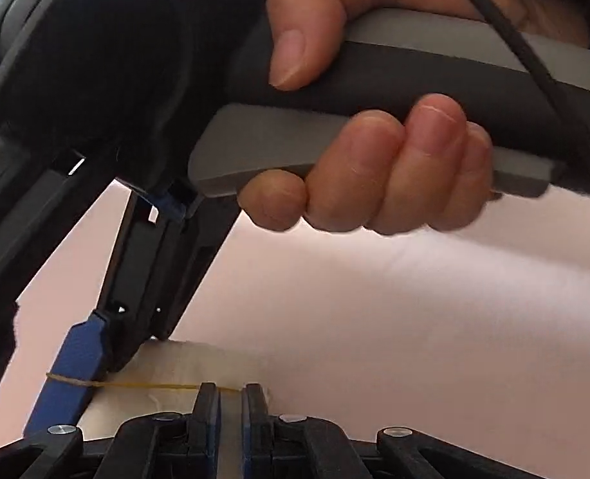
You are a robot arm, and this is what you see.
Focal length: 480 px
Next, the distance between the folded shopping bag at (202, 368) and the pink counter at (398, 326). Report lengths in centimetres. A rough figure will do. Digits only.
10
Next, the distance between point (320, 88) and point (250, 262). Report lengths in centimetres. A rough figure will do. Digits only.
17
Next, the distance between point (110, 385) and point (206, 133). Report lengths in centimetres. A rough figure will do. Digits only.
9
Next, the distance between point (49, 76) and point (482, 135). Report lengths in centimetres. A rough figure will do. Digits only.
9
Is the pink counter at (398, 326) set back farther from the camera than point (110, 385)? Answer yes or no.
Yes.
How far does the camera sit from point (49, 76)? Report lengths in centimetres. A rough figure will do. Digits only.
8
